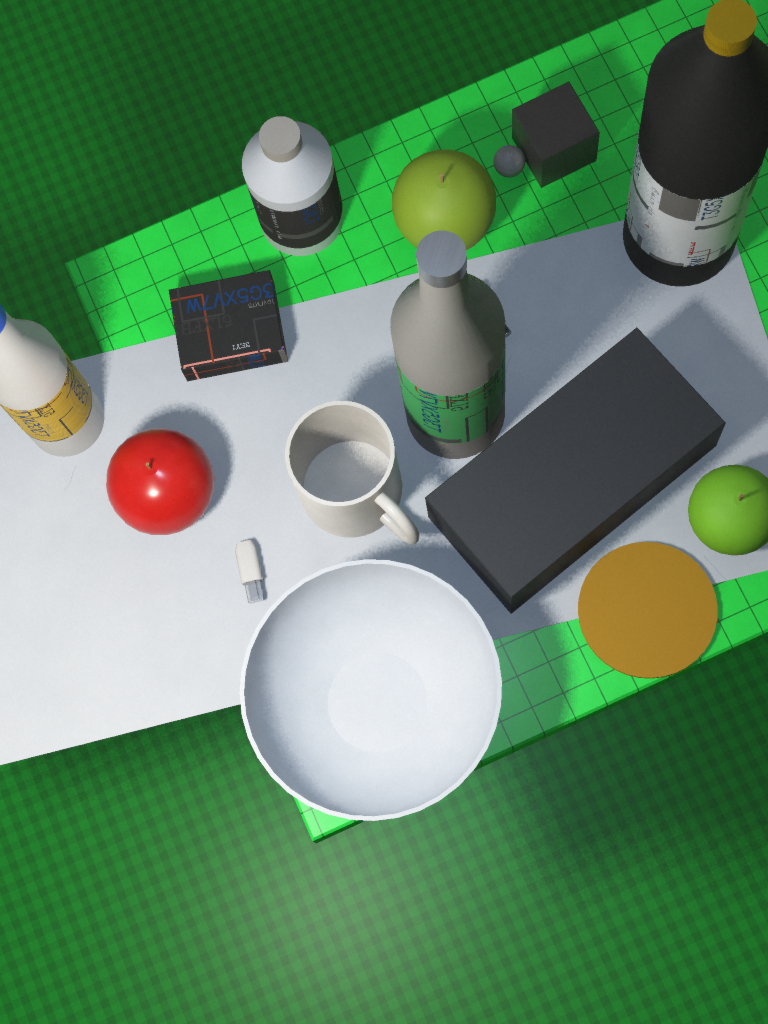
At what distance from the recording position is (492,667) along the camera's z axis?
1173 millimetres

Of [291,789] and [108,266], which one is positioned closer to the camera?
[291,789]

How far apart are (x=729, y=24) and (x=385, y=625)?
0.49 metres

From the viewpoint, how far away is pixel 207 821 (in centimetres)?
189.2

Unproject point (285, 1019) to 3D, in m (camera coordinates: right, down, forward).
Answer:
(-0.108, 0.556, 1.831)

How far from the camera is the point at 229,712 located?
1922 mm

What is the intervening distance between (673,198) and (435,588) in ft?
1.04

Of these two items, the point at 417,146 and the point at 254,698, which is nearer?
the point at 254,698

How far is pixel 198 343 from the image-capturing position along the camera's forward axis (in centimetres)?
128.3

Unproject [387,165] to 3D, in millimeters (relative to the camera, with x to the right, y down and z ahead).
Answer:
(3, -278, 1340)

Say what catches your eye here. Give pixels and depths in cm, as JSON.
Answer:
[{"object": "cube", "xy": [555, 134], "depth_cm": 128.3}, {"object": "bottle", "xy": [698, 148], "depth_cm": 107.7}]

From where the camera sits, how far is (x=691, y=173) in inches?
43.78

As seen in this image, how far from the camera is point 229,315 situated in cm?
128.7

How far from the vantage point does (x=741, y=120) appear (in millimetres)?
1058

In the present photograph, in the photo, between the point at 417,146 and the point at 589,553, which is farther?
the point at 417,146

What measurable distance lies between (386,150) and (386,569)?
0.36m

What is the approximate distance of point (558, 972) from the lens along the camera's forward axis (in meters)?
1.82

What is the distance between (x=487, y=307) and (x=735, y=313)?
0.966 ft
